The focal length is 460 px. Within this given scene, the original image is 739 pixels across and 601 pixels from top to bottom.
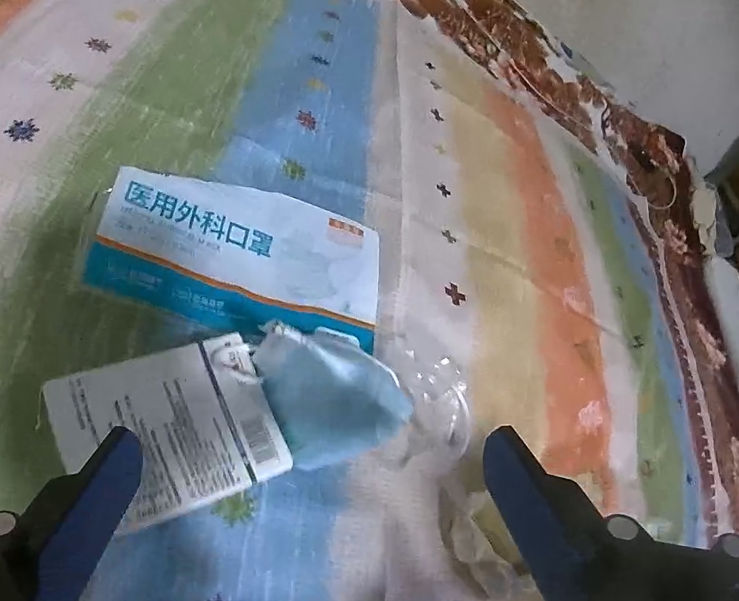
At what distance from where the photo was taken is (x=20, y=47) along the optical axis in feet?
0.77

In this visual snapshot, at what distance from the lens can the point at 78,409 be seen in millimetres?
154

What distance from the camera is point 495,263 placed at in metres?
0.41

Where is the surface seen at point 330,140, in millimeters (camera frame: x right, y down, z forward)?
(-30, -133, 363)

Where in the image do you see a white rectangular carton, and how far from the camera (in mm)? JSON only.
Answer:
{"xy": [172, 429], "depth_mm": 176}

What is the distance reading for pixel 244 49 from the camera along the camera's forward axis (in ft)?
1.20

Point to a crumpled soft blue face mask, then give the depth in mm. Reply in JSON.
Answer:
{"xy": [334, 401], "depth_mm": 179}

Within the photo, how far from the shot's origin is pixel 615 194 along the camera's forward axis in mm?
786

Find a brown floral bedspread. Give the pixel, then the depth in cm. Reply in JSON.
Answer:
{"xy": [491, 7], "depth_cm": 77.9}

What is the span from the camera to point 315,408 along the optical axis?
0.19 m

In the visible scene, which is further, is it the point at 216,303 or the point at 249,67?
the point at 249,67

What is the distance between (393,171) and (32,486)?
13.85 inches

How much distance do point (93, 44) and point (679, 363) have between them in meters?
0.87

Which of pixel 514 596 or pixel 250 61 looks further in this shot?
pixel 250 61

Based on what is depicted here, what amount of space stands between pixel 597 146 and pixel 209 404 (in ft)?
3.06

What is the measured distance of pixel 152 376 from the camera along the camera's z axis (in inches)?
7.07

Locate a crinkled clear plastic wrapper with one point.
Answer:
(442,406)

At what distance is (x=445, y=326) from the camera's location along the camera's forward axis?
33.5 cm

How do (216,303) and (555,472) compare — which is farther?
(555,472)

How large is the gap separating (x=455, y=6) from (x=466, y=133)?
41.8 cm

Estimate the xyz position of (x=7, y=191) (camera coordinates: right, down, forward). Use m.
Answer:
(-0.204, -0.066, 0.195)
